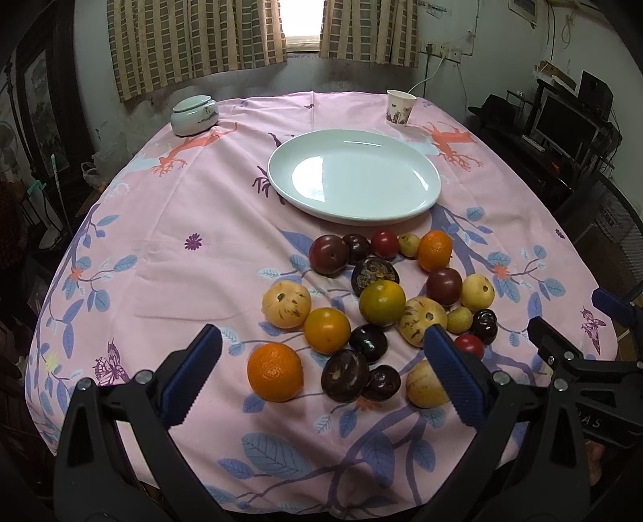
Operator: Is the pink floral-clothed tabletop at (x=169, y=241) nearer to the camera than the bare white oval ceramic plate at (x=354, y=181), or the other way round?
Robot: The pink floral-clothed tabletop is nearer.
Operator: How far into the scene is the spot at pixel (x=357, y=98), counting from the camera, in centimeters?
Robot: Roughly 65 cm from the viewpoint.
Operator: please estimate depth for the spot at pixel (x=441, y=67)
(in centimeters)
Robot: Depth: 92 cm.
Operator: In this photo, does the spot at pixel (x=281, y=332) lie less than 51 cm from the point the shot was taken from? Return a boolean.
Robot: true
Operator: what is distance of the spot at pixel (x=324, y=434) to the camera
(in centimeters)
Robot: Close to 15 cm.
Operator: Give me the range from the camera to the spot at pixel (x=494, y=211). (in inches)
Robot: 13 in from the camera.
